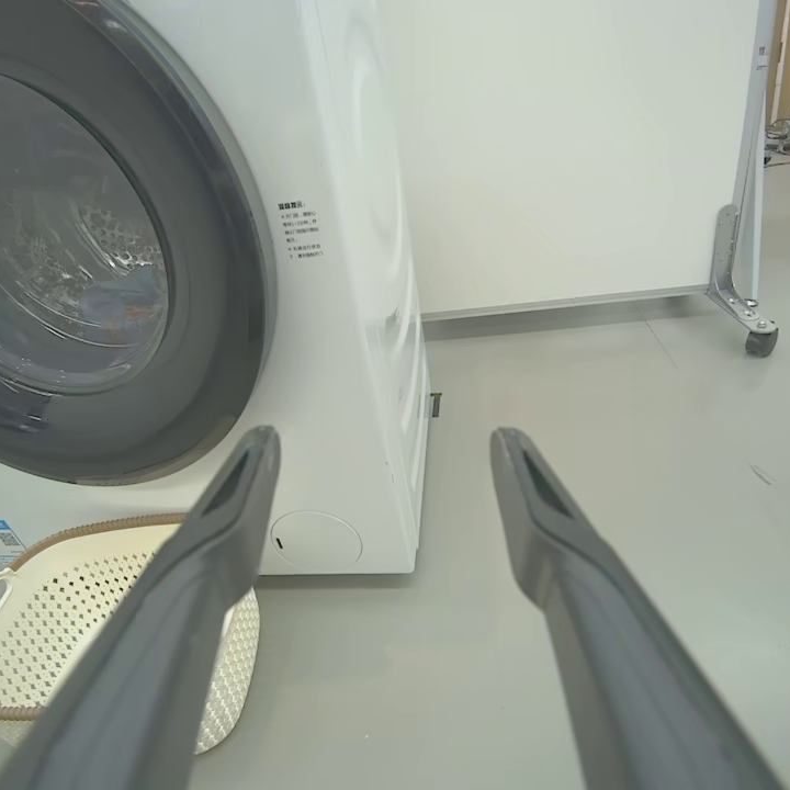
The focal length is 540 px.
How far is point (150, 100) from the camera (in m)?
0.367
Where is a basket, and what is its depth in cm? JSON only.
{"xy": [69, 577], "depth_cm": 66.6}
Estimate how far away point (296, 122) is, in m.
0.394
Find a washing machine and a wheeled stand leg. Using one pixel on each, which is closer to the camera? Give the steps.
Washing machine: at (79, 182), depth: about 45.2 cm
Wheeled stand leg: at (722, 292), depth: about 107.1 cm
Depths: 45.2 < 107.1
Closer: washing machine
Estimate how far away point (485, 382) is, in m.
1.085
